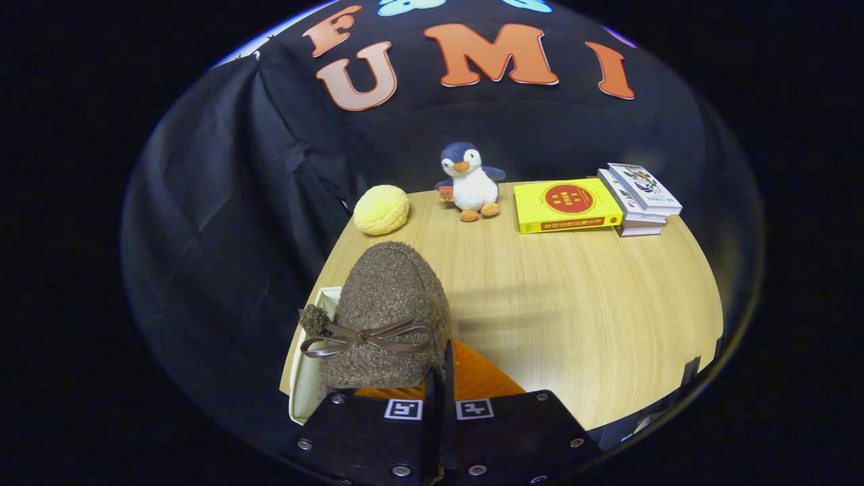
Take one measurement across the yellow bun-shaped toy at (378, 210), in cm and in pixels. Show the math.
Real size ≈ 15.5 cm
Opposite edges: (354, 210), (408, 210)
Size in the image = 408 − 354 = 54 px
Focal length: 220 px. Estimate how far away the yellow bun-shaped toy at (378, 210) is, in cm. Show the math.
Depth = focal length × real size / size in the image = 220 × 15.5 / 54 = 63.1 cm
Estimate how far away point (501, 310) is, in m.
0.40
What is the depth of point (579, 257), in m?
0.43
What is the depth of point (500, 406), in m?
0.06
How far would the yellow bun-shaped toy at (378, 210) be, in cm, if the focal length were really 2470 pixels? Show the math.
Depth = focal length × real size / size in the image = 2470 × 15.5 / 54 = 709.0 cm
